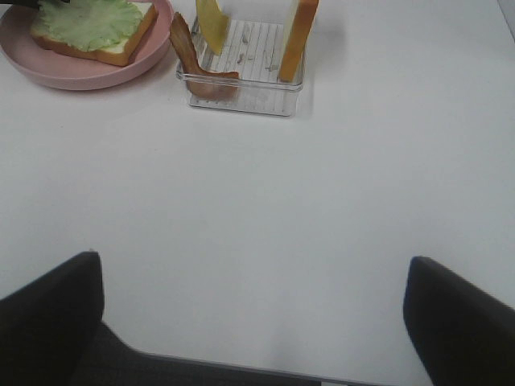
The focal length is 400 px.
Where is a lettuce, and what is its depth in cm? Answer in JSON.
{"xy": [86, 24], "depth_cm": 48.6}
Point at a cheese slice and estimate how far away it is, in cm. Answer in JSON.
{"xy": [213, 23], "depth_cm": 50.1}
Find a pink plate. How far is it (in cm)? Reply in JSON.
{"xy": [54, 70], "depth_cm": 47.1}
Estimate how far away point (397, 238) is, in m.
0.365
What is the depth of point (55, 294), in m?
0.092
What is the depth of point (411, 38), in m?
0.533
